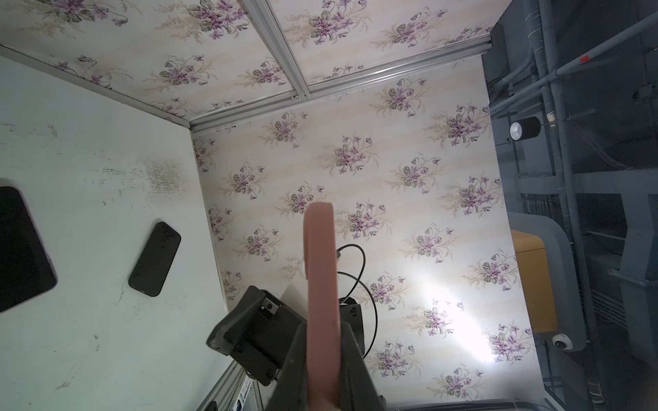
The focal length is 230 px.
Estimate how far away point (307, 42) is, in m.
0.56
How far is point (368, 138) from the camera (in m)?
0.77
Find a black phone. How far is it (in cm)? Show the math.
Location: (147, 278)
Opposite edges: (141, 252), (170, 265)
Apparent size = sqrt((170 - 141)**2 + (265 - 252)**2) = 32 px
Real size ~ 6.9 cm
Distance from the camera = focal length * real size / apparent size = 230 * 6.9 / 32 = 49.6 cm
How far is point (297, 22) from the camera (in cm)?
49.8
